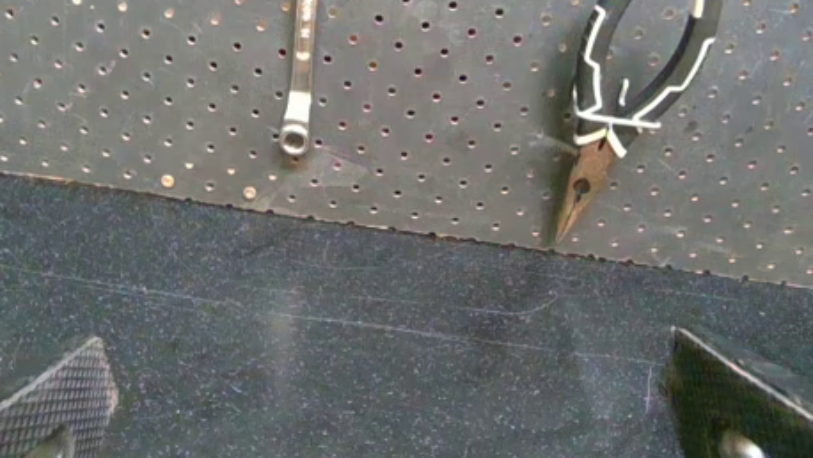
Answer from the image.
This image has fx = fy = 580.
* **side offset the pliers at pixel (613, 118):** 11.1 centimetres right.
